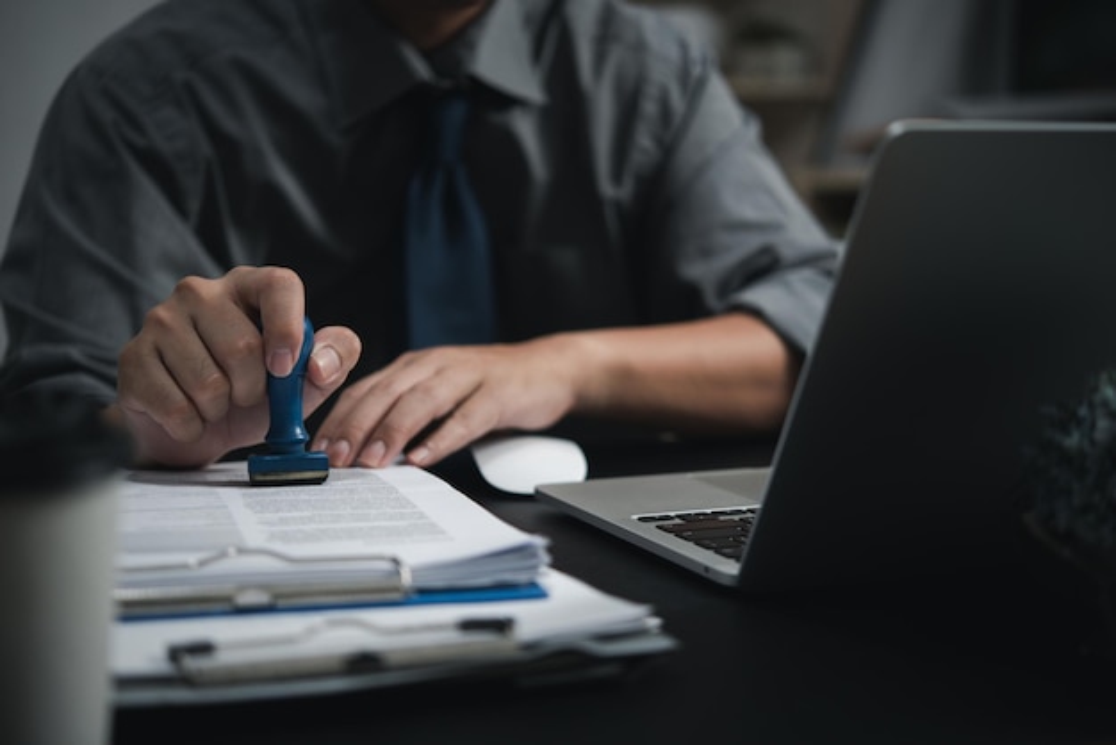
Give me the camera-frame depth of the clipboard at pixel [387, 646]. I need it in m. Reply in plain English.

Looks like 0.762 m.

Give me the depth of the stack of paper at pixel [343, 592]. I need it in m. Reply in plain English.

Looks like 0.807 m.

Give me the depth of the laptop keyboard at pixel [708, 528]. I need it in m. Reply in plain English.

Looks like 1.000 m.

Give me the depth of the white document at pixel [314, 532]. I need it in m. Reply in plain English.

Looks like 0.884 m.

